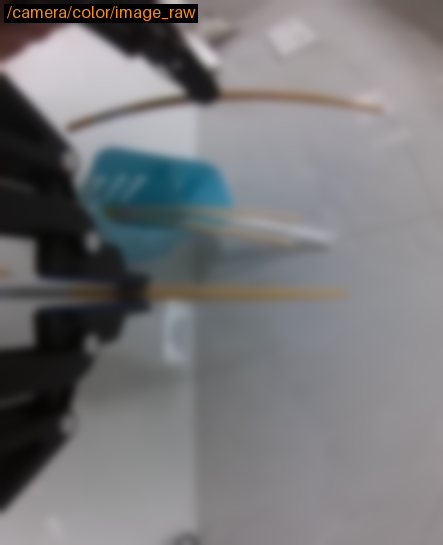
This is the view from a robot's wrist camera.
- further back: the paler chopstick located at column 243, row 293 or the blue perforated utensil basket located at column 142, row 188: the blue perforated utensil basket
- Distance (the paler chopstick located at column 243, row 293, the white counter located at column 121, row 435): 24.7 centimetres
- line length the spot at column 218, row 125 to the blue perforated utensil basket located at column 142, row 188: 25.4 centimetres
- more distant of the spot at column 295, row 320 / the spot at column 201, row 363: the spot at column 201, row 363
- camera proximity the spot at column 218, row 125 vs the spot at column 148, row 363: the spot at column 148, row 363
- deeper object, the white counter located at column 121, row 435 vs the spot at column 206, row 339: the spot at column 206, row 339
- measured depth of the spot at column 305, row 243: 25.8 centimetres
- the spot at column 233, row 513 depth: 22.6 centimetres
